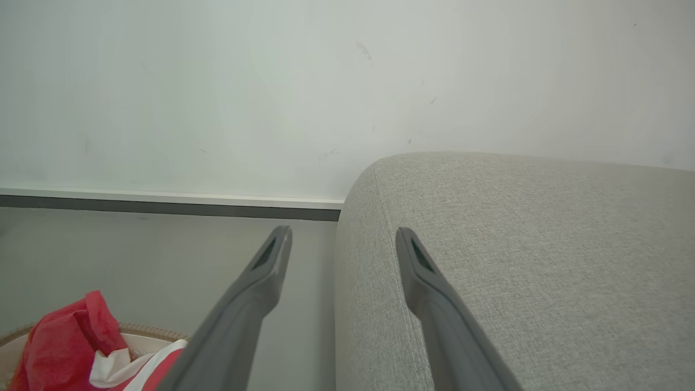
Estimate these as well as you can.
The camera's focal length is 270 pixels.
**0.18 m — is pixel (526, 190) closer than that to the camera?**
no

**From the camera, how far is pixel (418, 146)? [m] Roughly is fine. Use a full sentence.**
In camera coordinates, pixel (418, 146) has a depth of 0.63 m.

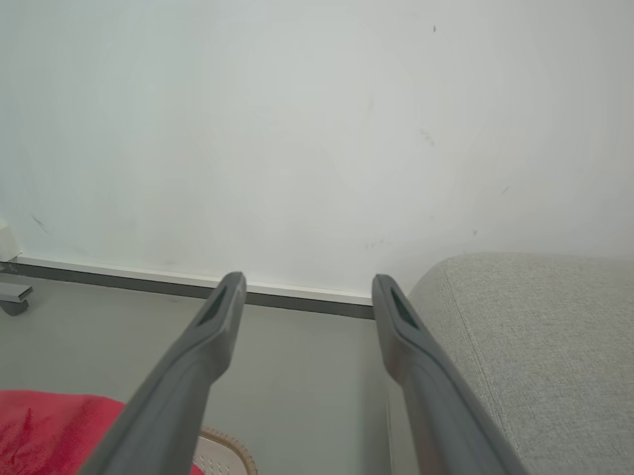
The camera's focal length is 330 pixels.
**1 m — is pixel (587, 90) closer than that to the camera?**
yes

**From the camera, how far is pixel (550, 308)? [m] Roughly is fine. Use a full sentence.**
In camera coordinates, pixel (550, 308) has a depth of 0.30 m.

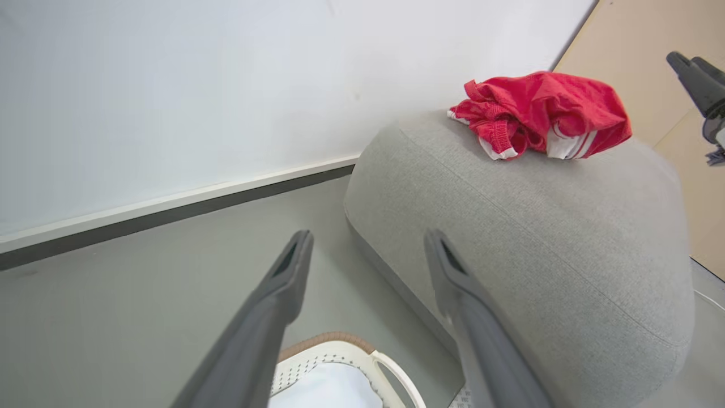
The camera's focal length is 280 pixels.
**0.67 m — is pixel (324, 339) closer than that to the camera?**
yes

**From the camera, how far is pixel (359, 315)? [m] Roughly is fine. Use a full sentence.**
In camera coordinates, pixel (359, 315) has a depth of 0.57 m.

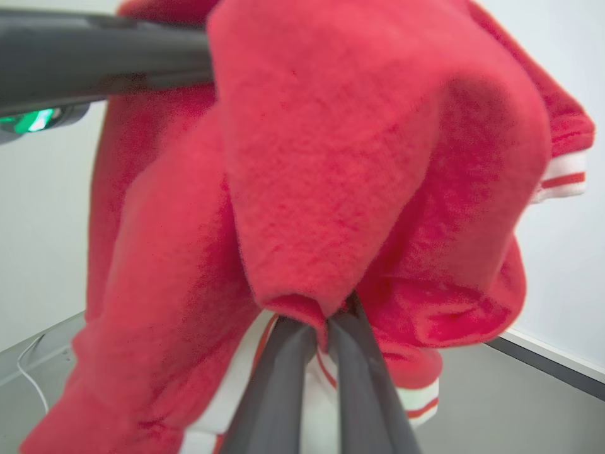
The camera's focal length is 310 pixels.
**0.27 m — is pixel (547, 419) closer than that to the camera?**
no

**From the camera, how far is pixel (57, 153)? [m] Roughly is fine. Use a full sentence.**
In camera coordinates, pixel (57, 153) has a depth of 0.64 m.

